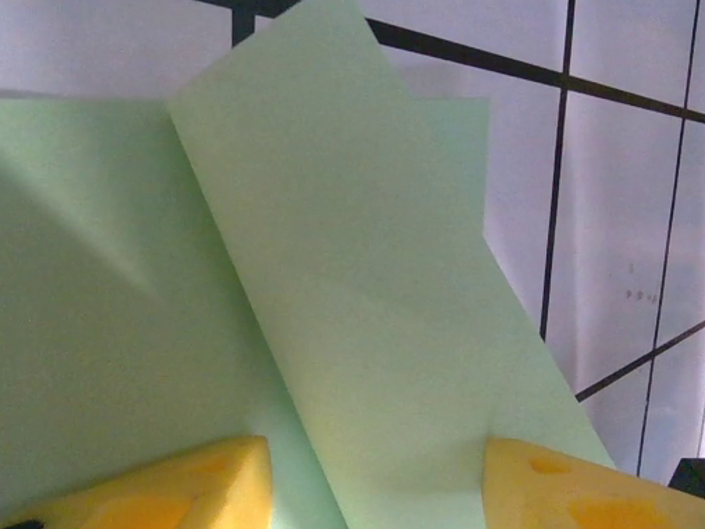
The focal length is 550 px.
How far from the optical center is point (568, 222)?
0.161 meters

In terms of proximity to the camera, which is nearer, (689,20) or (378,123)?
(378,123)

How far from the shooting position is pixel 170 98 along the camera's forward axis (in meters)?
0.077

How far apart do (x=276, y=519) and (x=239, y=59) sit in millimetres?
80

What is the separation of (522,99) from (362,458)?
0.312 ft

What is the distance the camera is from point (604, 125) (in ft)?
0.551

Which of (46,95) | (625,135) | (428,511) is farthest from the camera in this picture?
(625,135)

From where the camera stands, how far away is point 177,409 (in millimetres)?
85

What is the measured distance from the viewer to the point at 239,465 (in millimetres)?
79

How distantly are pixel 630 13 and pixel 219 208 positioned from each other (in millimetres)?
156

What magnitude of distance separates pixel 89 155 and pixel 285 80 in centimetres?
2.7

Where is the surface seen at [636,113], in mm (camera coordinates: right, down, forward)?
(96, -51, 182)

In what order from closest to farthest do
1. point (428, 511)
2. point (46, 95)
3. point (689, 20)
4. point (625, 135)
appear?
1. point (46, 95)
2. point (428, 511)
3. point (625, 135)
4. point (689, 20)

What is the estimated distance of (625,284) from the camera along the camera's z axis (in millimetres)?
199

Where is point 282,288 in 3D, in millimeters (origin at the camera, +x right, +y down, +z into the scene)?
(-10, 4, 82)

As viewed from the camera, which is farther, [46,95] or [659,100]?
[659,100]

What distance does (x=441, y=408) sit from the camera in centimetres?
8.5

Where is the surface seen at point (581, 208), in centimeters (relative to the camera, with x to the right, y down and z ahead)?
(7.0, -1.7, 16.6)

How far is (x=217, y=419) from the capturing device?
0.090m

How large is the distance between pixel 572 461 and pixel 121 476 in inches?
2.57

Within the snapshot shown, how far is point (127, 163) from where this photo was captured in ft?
0.244

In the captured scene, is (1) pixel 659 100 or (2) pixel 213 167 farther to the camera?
(1) pixel 659 100

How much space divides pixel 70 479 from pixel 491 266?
0.067 metres
